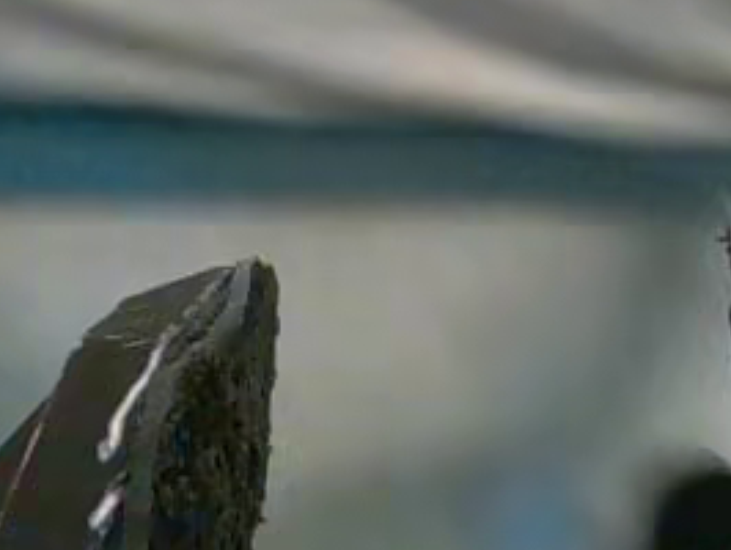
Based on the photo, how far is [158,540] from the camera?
71 mm

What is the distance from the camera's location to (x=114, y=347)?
8.4cm

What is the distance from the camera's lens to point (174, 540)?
73 mm

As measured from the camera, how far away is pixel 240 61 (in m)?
0.354

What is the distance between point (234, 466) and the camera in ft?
0.290

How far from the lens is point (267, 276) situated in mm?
111

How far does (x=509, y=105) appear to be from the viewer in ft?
1.255

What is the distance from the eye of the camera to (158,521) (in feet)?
0.233
